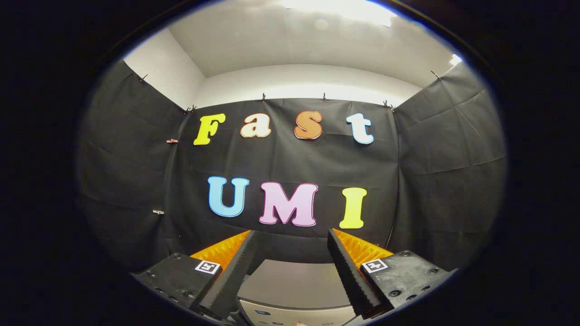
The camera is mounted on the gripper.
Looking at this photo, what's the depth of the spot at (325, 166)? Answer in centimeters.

approximately 93 cm

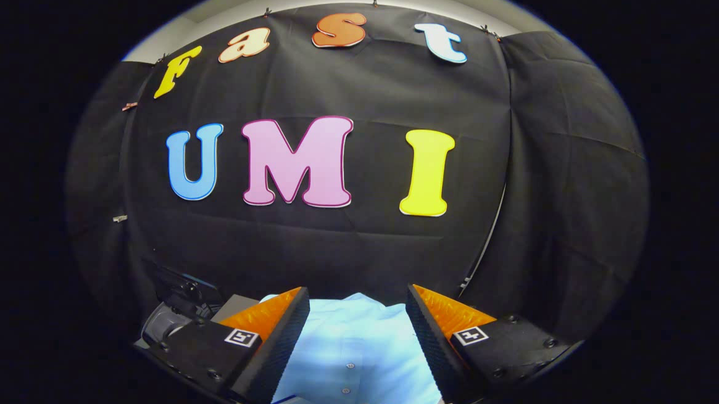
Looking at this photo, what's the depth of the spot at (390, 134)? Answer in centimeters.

approximately 56 cm

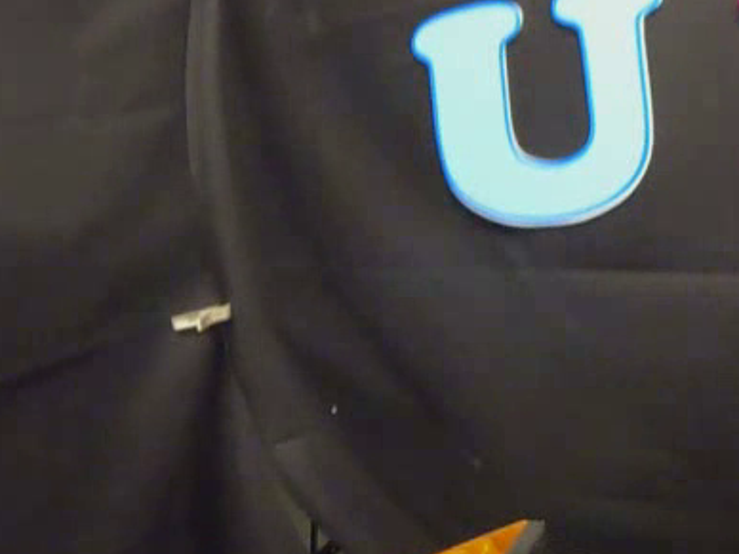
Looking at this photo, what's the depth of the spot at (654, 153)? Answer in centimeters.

approximately 61 cm

